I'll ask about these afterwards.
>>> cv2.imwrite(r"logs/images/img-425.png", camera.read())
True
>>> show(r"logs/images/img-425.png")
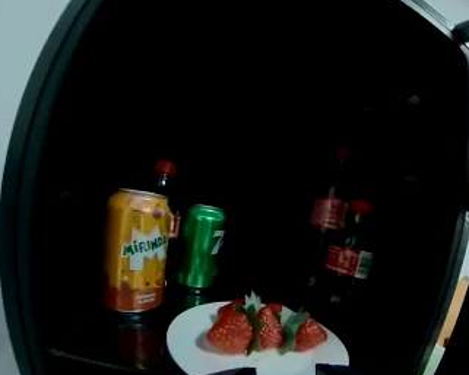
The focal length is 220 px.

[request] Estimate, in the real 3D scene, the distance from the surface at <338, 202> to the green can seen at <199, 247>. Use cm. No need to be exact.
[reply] Around 19 centimeters, point to point.
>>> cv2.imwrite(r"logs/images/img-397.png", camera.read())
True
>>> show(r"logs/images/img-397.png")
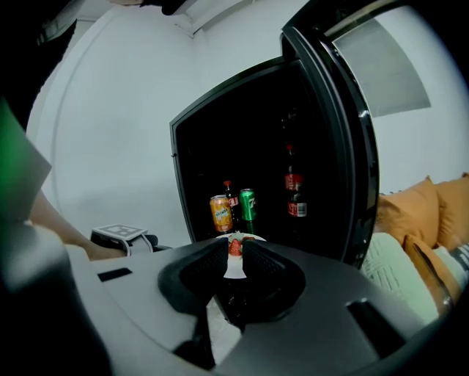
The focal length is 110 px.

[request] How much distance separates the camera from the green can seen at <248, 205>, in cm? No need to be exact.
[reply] About 39 centimeters from the camera.
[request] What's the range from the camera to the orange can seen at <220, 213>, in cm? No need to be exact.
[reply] About 33 centimeters.
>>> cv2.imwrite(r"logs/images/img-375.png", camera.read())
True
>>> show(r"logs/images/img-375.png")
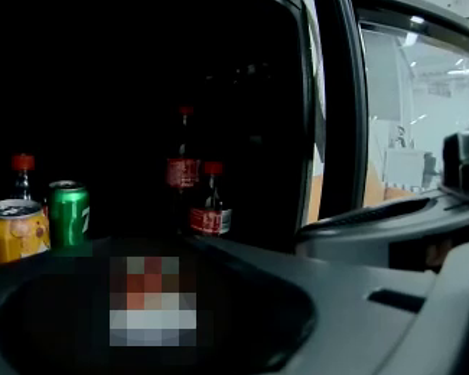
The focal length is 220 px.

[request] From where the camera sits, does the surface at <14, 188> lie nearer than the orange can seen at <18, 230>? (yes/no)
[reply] no
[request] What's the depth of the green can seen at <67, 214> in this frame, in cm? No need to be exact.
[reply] I'd estimate 23 centimeters.
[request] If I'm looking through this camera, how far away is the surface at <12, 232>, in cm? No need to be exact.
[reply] It's roughly 12 centimeters from the lens.
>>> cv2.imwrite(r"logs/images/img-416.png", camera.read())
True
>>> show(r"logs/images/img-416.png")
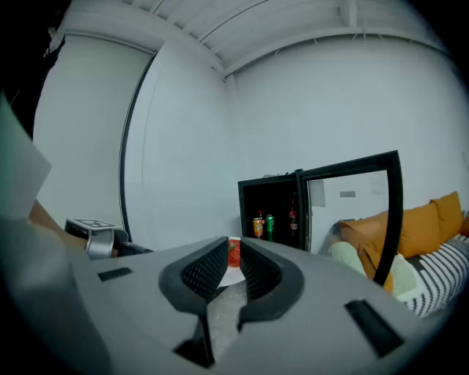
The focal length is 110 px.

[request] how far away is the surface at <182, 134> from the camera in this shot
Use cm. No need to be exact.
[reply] 77 centimeters, roughly.
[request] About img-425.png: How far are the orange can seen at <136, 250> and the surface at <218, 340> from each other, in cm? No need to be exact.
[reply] Looks like 11 centimeters.
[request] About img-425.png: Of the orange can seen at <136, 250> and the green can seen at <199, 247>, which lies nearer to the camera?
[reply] That's the orange can.
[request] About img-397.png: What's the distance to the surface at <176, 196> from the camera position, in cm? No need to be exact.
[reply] Depth: 60 centimeters.
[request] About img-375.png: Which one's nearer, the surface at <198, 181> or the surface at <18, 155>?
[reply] The surface at <18, 155>, it seems.
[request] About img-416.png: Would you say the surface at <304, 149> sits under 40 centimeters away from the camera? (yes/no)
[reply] no
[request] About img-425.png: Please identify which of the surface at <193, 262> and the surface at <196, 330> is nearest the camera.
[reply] The surface at <196, 330>, it seems.
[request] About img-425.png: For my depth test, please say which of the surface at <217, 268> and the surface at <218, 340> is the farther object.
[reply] Probably the surface at <217, 268>.
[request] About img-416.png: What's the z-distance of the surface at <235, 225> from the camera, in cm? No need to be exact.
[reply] The depth is 112 centimeters.
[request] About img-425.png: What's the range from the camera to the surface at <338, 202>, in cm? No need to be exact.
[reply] 27 centimeters or so.
